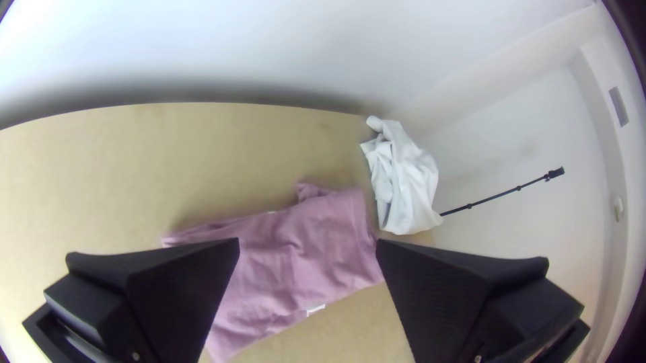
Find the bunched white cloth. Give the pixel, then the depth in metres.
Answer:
[402,178], 0.454 metres

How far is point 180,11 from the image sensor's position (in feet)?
0.699

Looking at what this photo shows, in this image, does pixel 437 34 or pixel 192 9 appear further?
pixel 437 34

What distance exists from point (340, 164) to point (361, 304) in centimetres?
25.3

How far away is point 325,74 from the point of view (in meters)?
0.506

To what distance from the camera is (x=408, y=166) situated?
0.491 m

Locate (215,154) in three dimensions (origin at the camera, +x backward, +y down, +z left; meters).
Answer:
(-0.276, -0.039, 0.115)

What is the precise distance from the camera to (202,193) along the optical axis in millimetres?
250

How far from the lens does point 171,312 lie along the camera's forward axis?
0.175ft

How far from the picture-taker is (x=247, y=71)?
40.5cm

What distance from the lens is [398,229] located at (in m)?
0.434

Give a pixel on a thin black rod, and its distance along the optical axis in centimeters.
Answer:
(502, 194), 88.5 centimeters

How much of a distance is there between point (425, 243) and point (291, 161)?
1.431ft

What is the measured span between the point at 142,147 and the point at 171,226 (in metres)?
0.098

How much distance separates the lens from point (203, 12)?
0.234m

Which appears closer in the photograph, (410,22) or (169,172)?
(169,172)

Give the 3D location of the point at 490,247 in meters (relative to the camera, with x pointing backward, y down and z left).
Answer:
(-1.193, 0.428, -1.270)

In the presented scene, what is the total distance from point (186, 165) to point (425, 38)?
23.49 inches

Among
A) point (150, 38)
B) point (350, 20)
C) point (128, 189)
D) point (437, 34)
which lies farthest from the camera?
point (437, 34)
